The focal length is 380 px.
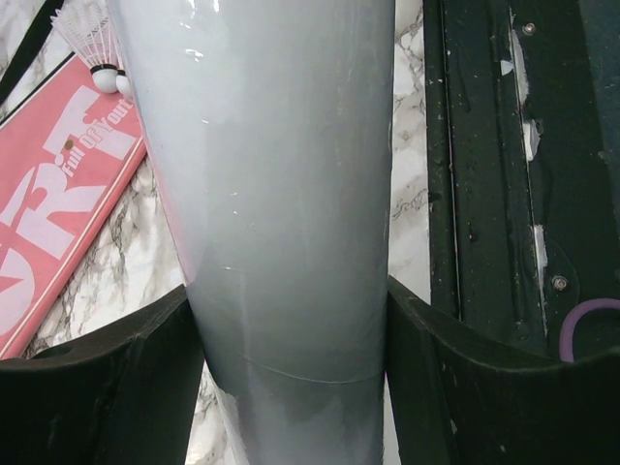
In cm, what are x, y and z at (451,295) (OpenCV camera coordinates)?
(11.8, 5.0, 32.0)

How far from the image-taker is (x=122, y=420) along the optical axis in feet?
0.252

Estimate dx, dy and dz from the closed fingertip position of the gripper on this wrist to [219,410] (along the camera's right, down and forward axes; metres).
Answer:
(-0.075, 0.132, 0.179)

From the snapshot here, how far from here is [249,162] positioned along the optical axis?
0.076 metres

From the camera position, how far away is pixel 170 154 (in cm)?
8.0

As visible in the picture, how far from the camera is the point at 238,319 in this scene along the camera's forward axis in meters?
0.094

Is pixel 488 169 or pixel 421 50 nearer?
pixel 488 169

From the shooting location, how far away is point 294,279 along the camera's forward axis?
8.8cm

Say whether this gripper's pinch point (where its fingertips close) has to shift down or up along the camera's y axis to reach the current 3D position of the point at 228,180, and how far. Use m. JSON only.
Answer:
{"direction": "up", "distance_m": 0.030}

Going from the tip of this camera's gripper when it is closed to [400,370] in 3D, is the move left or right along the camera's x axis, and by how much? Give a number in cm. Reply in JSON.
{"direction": "right", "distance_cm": 3.2}

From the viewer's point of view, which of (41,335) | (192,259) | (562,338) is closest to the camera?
(192,259)

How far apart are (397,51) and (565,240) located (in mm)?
235

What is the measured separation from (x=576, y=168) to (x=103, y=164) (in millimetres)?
447

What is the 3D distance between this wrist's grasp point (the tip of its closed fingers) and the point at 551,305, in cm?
25.0

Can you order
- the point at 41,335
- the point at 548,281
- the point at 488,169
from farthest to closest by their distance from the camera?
the point at 41,335 > the point at 488,169 > the point at 548,281

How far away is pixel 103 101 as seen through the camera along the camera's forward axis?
0.410 metres

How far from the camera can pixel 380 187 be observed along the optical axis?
0.298ft

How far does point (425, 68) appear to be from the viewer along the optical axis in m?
0.369

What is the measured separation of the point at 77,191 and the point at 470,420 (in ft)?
1.402

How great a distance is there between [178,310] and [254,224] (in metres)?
0.044

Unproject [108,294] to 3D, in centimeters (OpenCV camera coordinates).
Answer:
(-20.1, 5.7, 37.0)

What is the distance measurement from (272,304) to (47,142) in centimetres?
43.7

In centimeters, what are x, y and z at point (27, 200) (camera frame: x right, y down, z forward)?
(-30.1, -3.9, 39.6)

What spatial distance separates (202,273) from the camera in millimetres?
93

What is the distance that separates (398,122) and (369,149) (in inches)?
11.77

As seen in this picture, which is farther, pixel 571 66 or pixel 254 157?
pixel 571 66

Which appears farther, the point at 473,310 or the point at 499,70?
the point at 499,70
